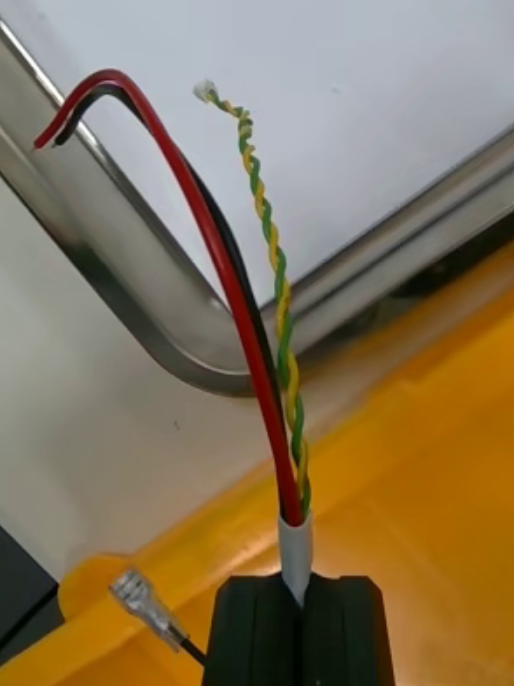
The depth at the point at [236, 181] is nine inches.
The 3D distance between the point at [432, 629] and the point at [79, 109] comes to ten inches.
Seen from the camera, the point at [126, 545] lies at a depth of twelve inches.
The Euclidean distance from the point at [126, 545] to the point at [329, 44] measures nine inches.
Of the point at [432, 629] and the point at [361, 132], the one with the larger depth is the point at [432, 629].
